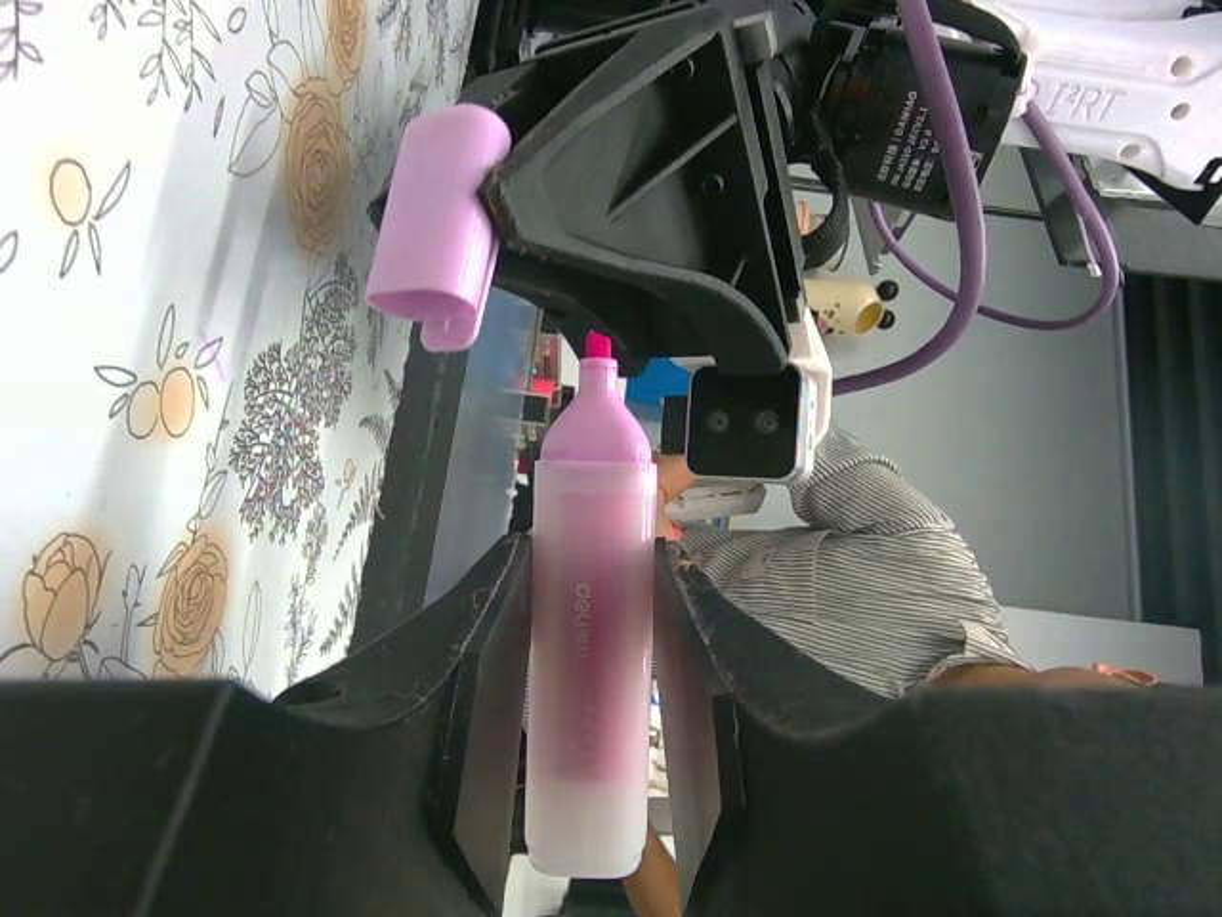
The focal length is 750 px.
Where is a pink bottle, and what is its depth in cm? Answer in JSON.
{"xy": [596, 476], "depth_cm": 13.7}
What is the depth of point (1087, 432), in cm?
272.4
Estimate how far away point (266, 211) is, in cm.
15.8
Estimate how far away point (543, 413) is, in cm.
83.7
